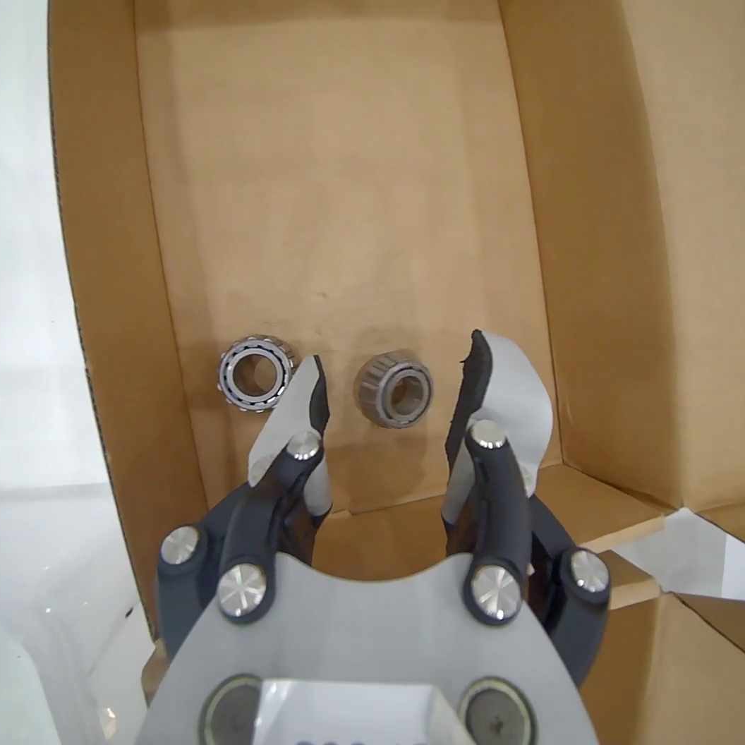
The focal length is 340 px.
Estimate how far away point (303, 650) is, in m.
0.05
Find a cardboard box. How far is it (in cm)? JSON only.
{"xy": [619, 187], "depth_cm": 14.1}
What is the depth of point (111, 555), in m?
0.16
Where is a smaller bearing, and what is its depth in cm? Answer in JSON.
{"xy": [256, 368], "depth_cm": 16.9}
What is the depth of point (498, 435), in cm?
8.3
